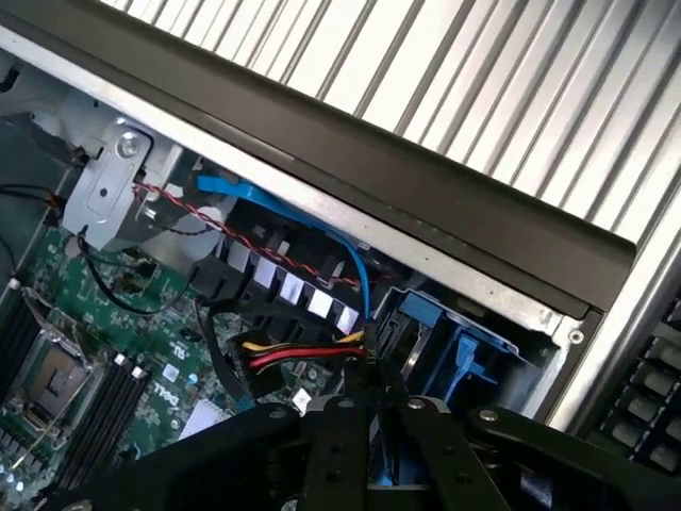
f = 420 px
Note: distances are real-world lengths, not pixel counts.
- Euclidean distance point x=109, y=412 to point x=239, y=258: 8.7 inches
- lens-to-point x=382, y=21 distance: 14.5 inches
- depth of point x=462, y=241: 6.6 inches
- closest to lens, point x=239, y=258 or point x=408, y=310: point x=408, y=310
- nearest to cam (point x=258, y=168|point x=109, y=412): point x=258, y=168
